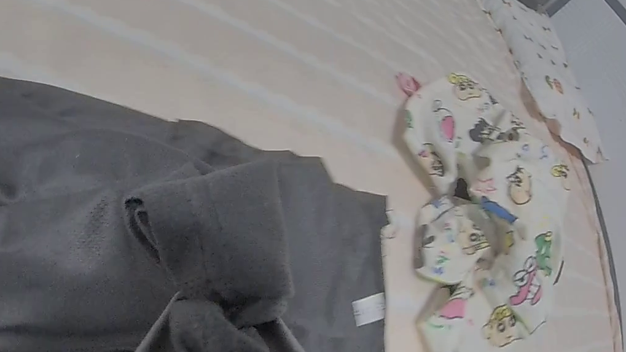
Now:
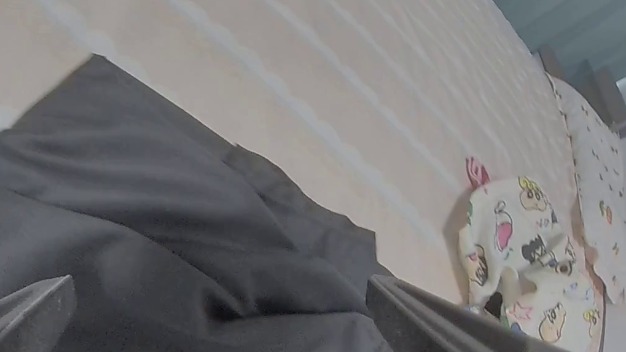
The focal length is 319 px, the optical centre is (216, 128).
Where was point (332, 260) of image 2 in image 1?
[290, 188]
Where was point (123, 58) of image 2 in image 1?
[61, 80]
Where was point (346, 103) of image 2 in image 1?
[266, 60]
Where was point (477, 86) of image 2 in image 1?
[390, 11]
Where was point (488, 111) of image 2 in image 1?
[407, 30]
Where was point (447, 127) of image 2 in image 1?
[369, 54]
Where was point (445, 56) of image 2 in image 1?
out of view
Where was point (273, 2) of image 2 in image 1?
out of view
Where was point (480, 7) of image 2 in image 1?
out of view
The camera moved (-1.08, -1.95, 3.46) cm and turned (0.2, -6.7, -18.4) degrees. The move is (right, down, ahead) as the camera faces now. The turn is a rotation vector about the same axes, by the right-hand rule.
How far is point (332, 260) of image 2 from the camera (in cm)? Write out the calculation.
In image 1: (290, 188)
Lens distortion: too large to triangulate
Depth ≈ 18.9 cm
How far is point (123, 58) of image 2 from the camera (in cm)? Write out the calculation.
In image 1: (61, 80)
Lens distortion: too large to triangulate
Depth ≈ 20.3 cm
